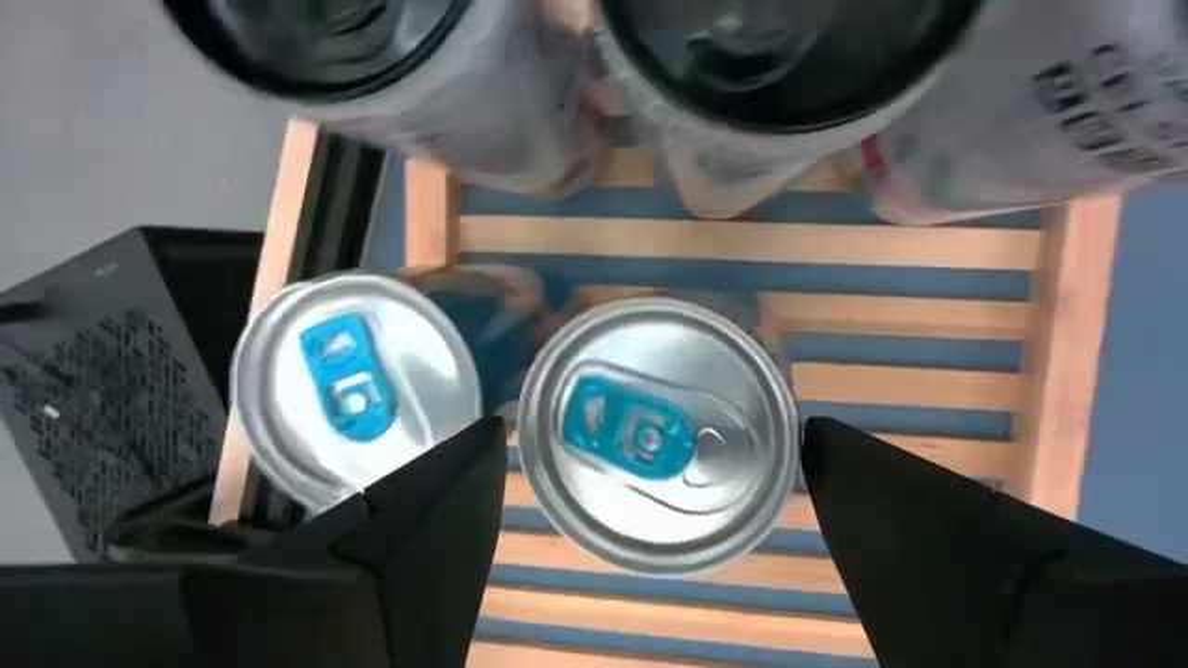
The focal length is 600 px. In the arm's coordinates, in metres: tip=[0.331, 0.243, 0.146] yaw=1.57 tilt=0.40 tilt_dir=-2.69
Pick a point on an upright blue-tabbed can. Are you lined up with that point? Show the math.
Upright blue-tabbed can: pixel (654, 436)
Going straight down, the gripper lands at: (657, 440)
Gap right in the picture: about -0.001 m
Gap up in the picture: about 0.000 m
Picture right, in the arm's axes = (cos(yaw), sin(yaw)) = (cos(1.57), sin(1.57)) = (0.001, 1.000)
Picture up, in the arm's axes = (-sin(yaw), cos(yaw)) = (-1.000, 0.001)
Move = gap right * picture right + gap up * picture up = -0.001 * (0.001, 1.000) + 0.000 * (-1.000, 0.001) = (0.000, -0.001) m
New position = tip + move = (0.331, 0.243) + (0.000, -0.001) = (0.331, 0.242) m
Distance to move = sqrt(0.000^2 + (-0.001)^2) = 0.001 m
Lined up (within 0.02 m)? 0.001 < 0.02, so yes
